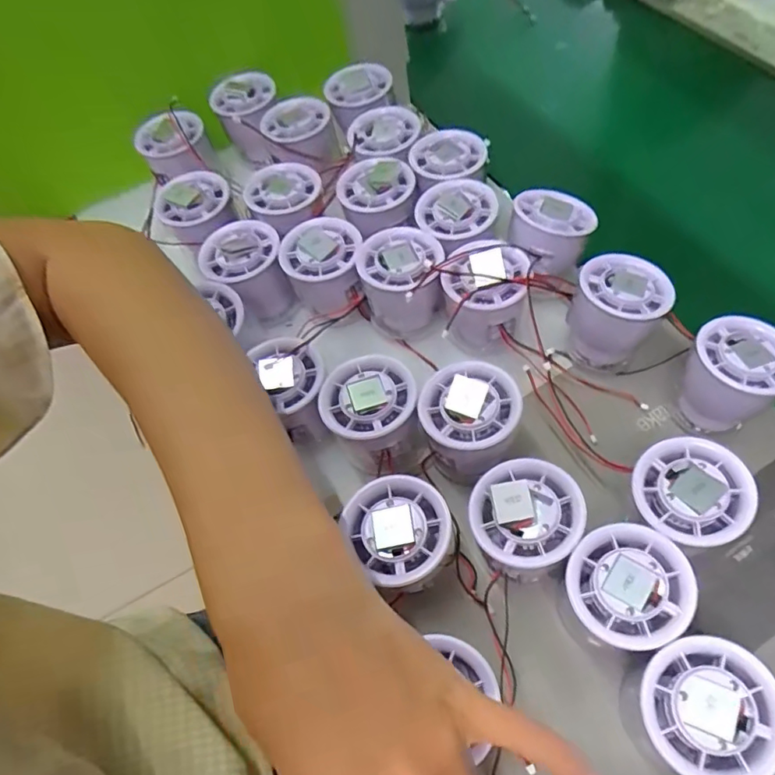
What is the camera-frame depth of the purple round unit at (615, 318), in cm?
34.8
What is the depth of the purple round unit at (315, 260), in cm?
38.8
